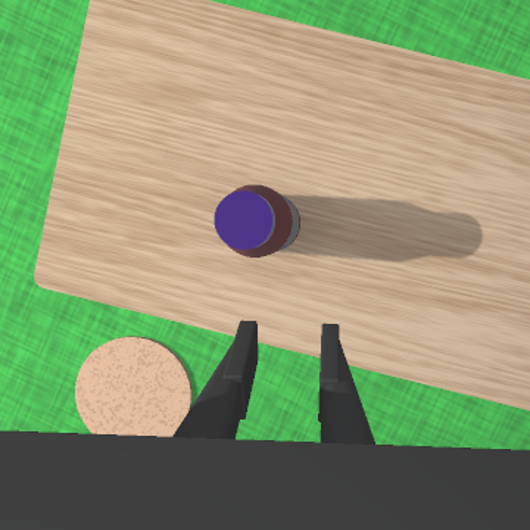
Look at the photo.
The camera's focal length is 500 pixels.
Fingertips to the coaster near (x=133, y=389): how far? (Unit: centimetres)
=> 27.4
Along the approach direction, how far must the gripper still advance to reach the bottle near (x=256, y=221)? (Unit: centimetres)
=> 11.2
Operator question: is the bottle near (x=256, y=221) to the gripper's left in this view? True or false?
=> true
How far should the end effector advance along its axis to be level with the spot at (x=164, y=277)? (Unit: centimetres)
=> 20.4
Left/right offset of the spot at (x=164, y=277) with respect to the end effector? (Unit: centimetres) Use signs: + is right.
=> -11.4
